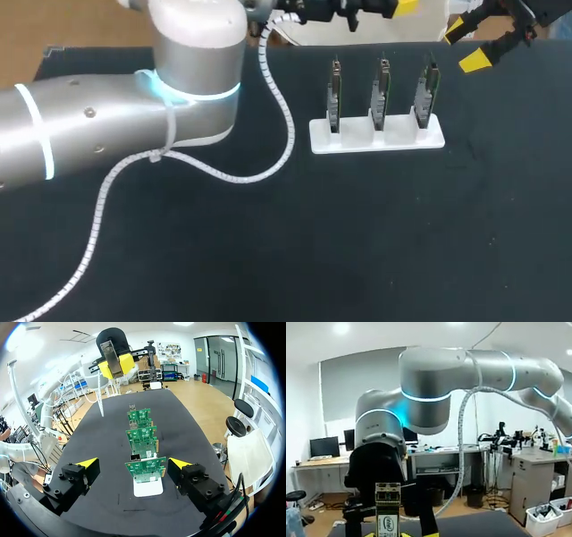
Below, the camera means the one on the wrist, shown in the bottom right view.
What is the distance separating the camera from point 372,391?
39.7 centimetres

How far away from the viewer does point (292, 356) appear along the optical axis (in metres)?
2.146

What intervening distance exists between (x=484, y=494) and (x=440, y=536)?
2332 millimetres

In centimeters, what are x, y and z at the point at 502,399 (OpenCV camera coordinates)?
(133.3, -58.3, 299.8)

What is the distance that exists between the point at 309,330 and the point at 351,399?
1489 mm

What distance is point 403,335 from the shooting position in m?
2.538

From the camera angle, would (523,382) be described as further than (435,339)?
No

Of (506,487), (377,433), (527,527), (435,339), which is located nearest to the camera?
(377,433)

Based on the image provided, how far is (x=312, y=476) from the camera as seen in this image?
2674mm

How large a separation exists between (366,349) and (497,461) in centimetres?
277.3

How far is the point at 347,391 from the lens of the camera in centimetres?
289.2

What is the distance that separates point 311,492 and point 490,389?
332.8 centimetres

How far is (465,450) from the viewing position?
8.271ft

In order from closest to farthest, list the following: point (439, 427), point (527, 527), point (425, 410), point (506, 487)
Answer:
point (425, 410)
point (439, 427)
point (527, 527)
point (506, 487)

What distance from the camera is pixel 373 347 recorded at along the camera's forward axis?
2782mm

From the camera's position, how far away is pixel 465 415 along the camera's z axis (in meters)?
2.978

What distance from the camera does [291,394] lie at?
2.297m

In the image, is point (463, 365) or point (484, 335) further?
point (484, 335)

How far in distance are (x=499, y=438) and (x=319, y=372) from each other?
322.7cm

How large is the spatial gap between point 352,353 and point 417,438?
1.918 meters

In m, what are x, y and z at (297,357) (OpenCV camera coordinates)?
(-2.072, -1.390, 2.245)

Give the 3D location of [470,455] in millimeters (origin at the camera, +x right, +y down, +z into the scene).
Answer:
(679, 390, 2826)

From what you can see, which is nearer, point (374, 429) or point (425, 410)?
point (374, 429)
